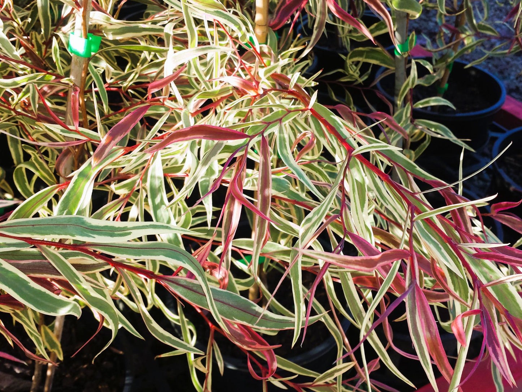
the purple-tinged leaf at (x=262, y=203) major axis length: 11.6 centimeters
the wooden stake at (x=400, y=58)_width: 1.3 centimeters
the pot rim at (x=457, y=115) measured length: 22.9 centimeters
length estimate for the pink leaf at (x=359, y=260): 8.1 centimeters
